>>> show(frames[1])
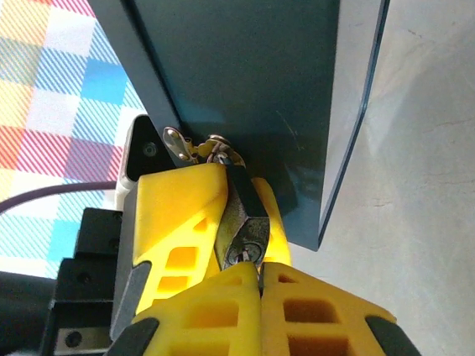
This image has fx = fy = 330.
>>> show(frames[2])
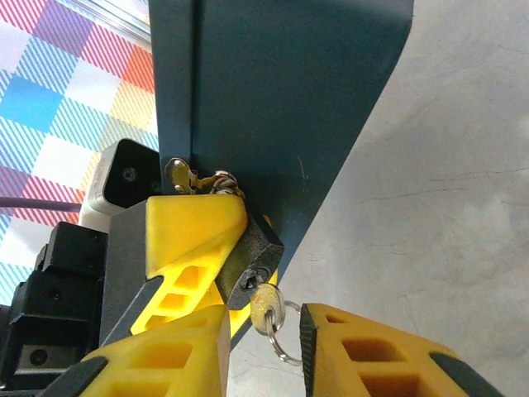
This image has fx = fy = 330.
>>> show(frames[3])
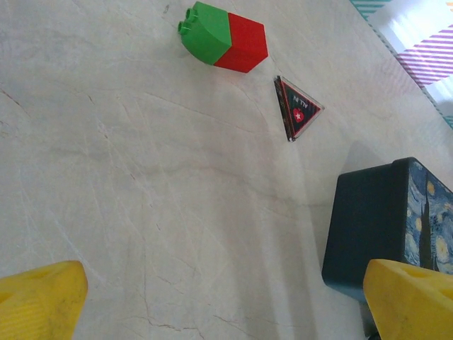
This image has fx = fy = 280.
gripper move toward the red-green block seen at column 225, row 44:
0 centimetres to the right, 7 centimetres up and 17 centimetres forward.
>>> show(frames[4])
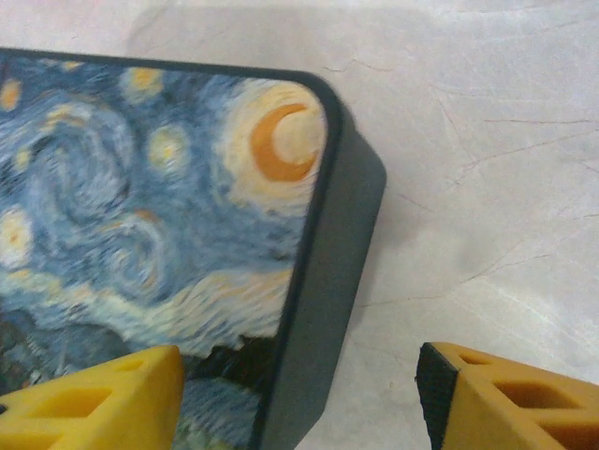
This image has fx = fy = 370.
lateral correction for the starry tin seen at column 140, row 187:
Left.
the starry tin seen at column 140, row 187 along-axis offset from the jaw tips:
4 centimetres.
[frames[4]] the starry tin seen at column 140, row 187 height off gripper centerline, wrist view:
3 centimetres up.
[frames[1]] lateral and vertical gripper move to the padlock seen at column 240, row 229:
1 centimetre to the left and 1 centimetre up.
